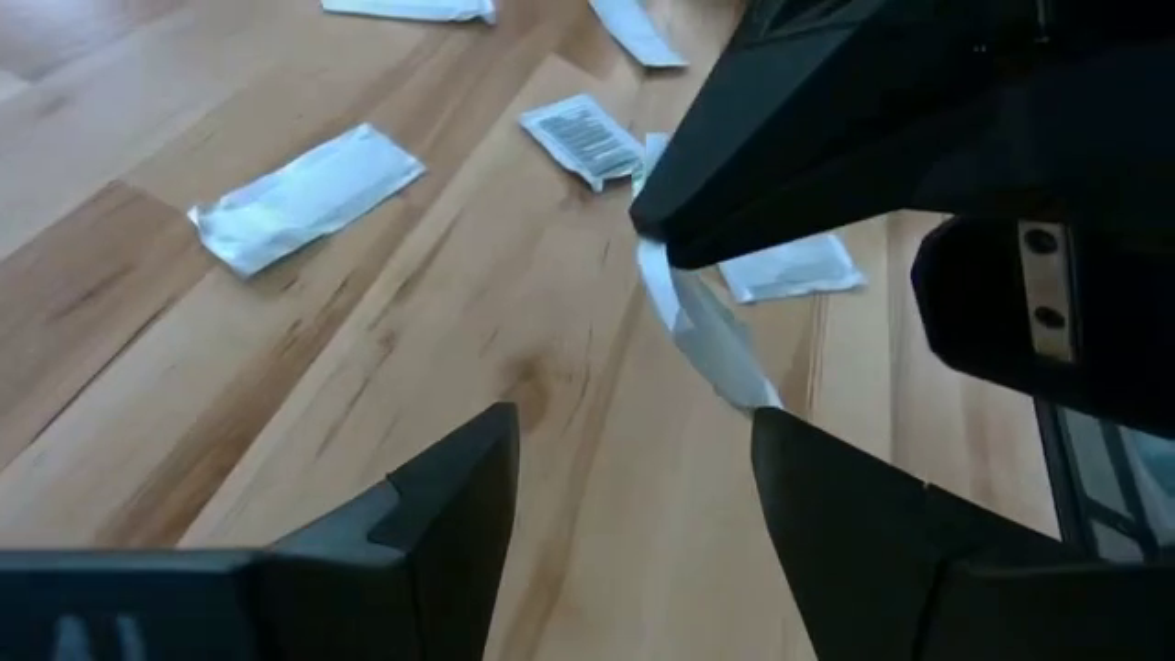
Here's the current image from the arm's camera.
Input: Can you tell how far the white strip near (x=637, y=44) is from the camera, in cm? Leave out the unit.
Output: 36.3
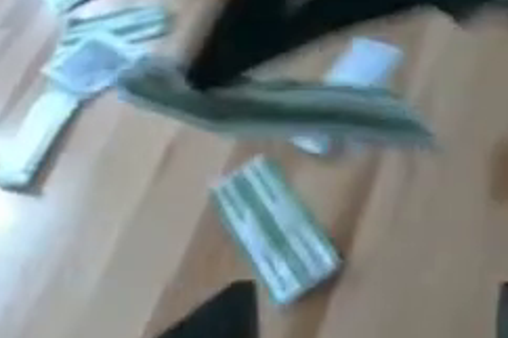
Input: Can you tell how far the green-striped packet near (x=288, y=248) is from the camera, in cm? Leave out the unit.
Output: 34.2
